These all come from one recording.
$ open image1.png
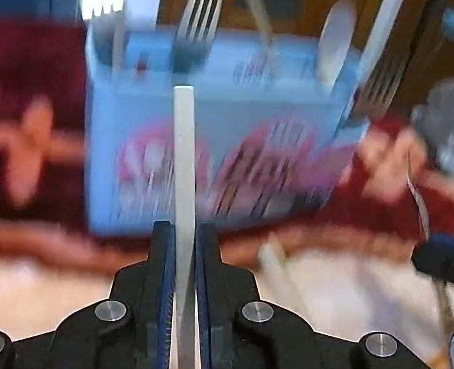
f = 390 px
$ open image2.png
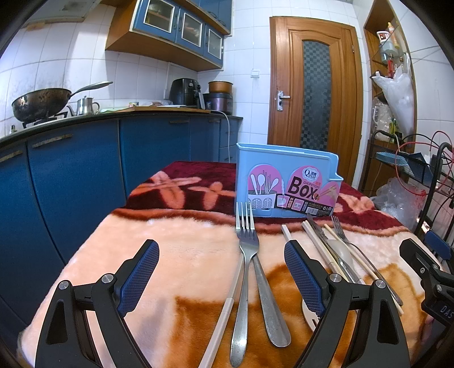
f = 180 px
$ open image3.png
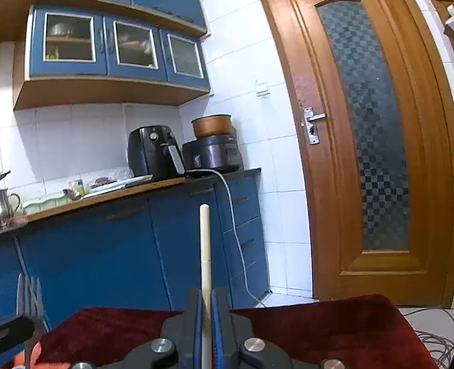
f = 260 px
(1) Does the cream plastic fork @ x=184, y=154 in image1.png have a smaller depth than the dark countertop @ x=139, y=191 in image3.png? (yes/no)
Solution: yes
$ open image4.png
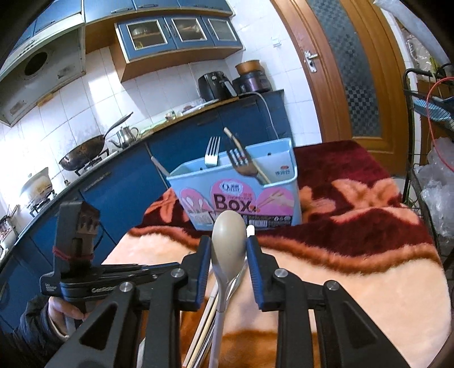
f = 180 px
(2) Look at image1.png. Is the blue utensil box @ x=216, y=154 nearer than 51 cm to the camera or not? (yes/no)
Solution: yes
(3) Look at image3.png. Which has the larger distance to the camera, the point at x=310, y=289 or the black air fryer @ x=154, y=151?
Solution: point at x=310, y=289
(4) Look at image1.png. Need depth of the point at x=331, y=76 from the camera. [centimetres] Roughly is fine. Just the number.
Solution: 28
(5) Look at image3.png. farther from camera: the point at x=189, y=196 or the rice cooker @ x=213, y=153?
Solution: rice cooker @ x=213, y=153
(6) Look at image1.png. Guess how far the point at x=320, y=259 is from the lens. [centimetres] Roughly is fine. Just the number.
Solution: 26
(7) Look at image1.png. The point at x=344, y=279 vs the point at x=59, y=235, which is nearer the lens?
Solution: point at x=59, y=235
